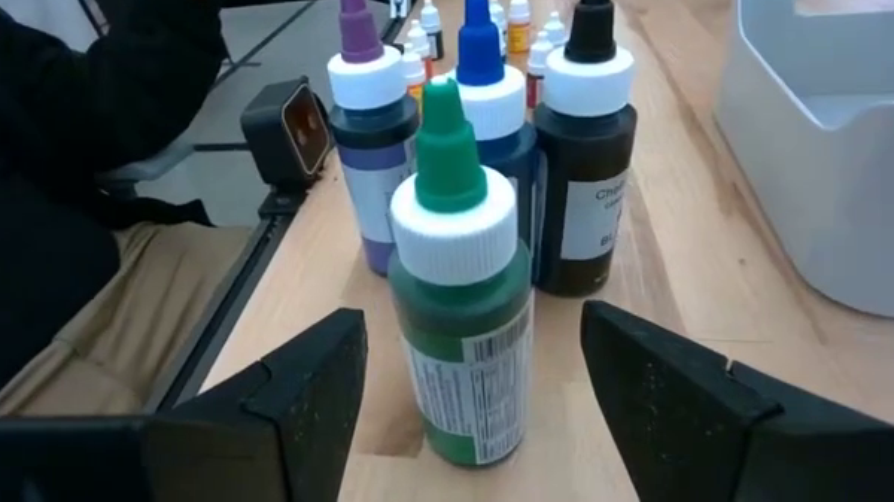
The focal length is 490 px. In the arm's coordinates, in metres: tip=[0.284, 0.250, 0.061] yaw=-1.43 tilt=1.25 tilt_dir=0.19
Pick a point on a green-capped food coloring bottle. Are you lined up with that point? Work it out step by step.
Green-capped food coloring bottle: at (461, 301)
Spot straight below the gripper: (477, 318)
Gap right in the image ≈ -0.003 m
Gap up in the image ≈ -0.001 m
Image right, in the arm's axes = (cos(yaw), sin(yaw)) = (cos(-1.43), sin(-1.43)) = (0.140, -0.990)
Image up, in the arm's axes = (-sin(yaw), cos(yaw)) = (0.990, 0.140)
Move = gap right * image right + gap up * image up = -0.003 * (0.140, -0.990) + (-0.001) * (0.990, 0.140) = (-0.001, 0.003) m
Goal = tip + move = (0.284, 0.250) + (-0.001, 0.003) = (0.283, 0.253) m
Length of the move = sqrt((-0.001)^2 + 0.003^2) = 0.003 m
Lined up (within 0.02 m)? 0.003 < 0.02, so yes
